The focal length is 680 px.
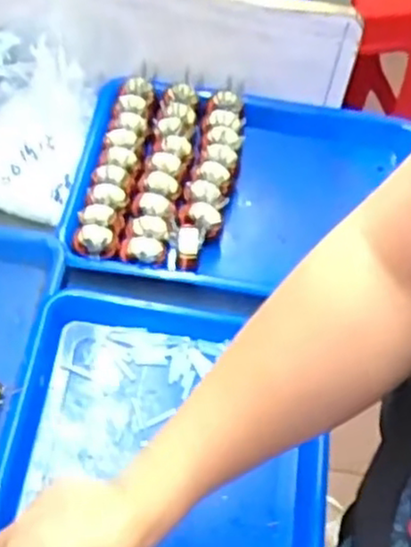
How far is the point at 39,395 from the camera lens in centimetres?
54.7

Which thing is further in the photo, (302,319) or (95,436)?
(95,436)

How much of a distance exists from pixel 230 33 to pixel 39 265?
0.289 meters

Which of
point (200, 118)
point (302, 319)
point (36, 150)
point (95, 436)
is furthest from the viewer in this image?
point (200, 118)

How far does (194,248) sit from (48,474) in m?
0.239

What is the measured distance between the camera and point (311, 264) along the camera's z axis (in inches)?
14.73

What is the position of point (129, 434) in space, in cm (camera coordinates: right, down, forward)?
(-6.1, 12.9, 53.4)

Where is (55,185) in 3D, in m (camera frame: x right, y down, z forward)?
(-0.144, -0.081, 0.667)

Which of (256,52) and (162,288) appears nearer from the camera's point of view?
(162,288)

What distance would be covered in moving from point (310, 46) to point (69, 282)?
0.330 meters

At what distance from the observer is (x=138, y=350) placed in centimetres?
58.1

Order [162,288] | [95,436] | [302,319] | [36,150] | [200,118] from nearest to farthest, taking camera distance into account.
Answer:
[302,319]
[95,436]
[162,288]
[36,150]
[200,118]

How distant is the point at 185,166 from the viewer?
0.680 meters

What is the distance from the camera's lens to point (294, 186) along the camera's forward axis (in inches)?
28.27

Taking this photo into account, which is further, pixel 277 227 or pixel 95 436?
pixel 277 227

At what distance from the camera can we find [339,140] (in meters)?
0.751

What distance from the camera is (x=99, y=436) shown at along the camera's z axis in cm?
53.0

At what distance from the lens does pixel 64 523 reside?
40.9 cm

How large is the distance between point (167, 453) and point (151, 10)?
465mm

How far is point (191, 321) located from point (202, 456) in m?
0.215

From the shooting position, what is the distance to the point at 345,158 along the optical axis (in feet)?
2.459

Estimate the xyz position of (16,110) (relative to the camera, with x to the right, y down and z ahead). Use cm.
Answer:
(-17.7, -14.8, 66.0)

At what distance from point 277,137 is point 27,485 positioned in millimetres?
439
